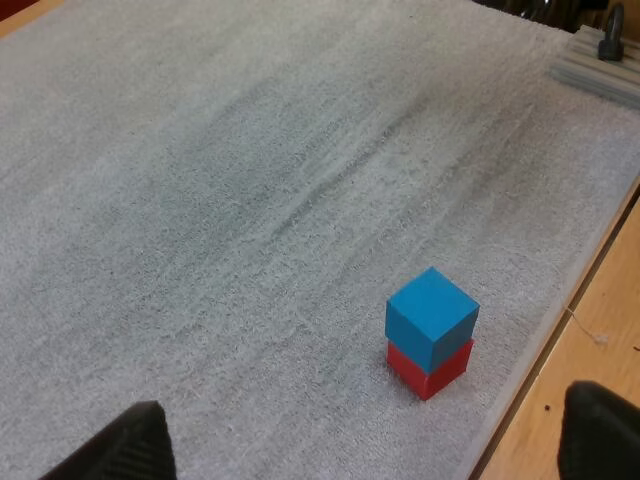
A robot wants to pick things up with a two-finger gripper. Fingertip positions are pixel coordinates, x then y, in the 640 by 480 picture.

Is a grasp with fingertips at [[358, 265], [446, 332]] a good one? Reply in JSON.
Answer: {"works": false, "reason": "finger_hits_object"}

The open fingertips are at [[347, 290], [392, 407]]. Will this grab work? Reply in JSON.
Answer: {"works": false, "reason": "slips"}

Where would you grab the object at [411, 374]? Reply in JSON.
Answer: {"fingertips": [[385, 293], [479, 367]]}

